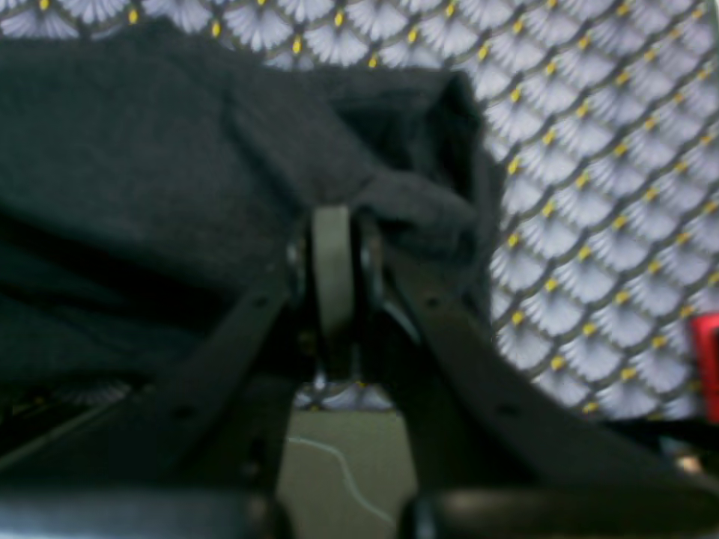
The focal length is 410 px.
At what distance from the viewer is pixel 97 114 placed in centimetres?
16.5

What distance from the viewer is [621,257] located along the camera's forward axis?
21.6cm

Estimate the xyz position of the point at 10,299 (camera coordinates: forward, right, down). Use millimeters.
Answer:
(163, -143, 12)

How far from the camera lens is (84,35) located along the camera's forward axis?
0.580 feet

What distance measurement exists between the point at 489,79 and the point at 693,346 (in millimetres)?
177

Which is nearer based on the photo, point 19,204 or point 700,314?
point 19,204

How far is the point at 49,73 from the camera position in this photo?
0.545 feet

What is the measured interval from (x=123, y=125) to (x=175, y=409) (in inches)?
5.90

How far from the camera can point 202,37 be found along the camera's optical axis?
0.603ft

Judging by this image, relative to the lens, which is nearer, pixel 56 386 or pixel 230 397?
pixel 230 397

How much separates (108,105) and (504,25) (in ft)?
0.64

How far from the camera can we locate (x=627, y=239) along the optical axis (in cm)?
21.8

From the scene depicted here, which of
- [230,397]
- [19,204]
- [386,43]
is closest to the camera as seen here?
[230,397]

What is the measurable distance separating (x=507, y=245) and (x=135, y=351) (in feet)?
0.58

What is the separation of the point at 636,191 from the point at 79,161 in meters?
0.26

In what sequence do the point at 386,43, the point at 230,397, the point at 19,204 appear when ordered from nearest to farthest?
the point at 230,397, the point at 19,204, the point at 386,43

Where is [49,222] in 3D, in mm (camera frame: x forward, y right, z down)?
(151, -117, -18)

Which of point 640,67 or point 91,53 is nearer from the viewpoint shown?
point 91,53

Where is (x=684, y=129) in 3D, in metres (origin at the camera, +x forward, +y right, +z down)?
(0.231, 0.180, -0.078)

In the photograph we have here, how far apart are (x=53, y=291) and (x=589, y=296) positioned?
24.7cm

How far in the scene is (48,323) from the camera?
16.3cm

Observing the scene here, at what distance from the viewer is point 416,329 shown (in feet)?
0.26

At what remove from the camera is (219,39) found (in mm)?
187
